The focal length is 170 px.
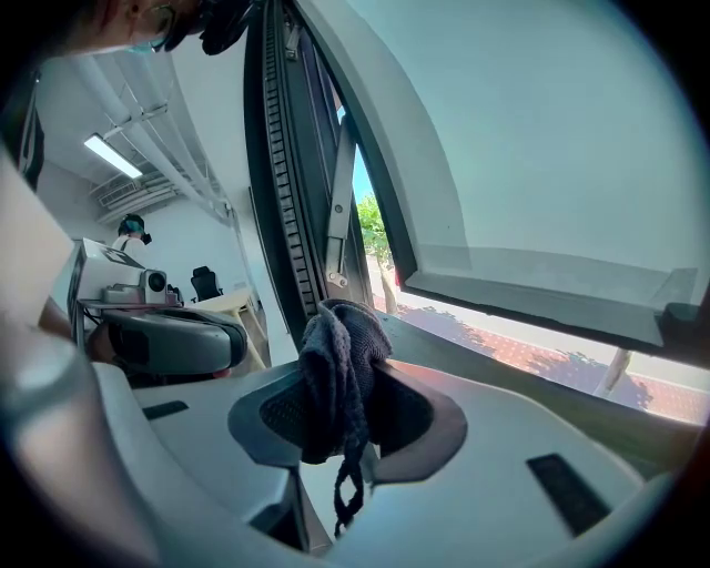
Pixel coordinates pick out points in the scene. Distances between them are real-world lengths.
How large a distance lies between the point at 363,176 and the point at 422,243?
0.138m

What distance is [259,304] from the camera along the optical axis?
3071 mm

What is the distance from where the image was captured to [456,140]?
0.466ft

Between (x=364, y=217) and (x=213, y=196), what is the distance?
3.321m

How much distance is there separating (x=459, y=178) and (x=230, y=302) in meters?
1.629

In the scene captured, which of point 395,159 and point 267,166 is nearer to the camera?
point 267,166

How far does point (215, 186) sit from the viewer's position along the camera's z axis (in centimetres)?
213.9

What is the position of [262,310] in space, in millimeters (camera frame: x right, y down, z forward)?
(-1743, 592, 2999)

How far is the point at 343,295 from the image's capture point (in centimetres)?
25.5

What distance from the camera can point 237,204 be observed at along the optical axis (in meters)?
1.986

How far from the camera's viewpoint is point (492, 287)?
0.566ft

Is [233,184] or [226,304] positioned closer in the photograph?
[226,304]

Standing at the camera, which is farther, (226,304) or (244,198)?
(244,198)

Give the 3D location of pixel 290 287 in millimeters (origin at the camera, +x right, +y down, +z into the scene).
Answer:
(-83, 11, 217)

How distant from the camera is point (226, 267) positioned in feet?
9.830

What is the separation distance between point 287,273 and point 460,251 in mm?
235

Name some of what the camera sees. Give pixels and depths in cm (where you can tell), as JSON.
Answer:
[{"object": "cloth", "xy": [340, 365]}, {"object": "frame rail", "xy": [292, 200], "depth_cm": 18.1}]

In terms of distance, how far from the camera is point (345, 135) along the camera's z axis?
8.01 inches
